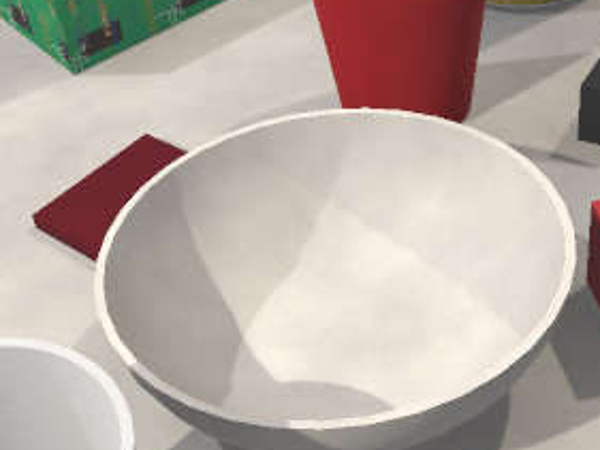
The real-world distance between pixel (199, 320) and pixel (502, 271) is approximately 4 in.
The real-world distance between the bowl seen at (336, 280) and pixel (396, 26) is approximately 4 in.
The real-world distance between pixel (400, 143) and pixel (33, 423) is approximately 7 in.
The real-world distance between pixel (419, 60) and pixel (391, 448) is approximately 7 in.
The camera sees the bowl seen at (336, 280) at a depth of 17 in.
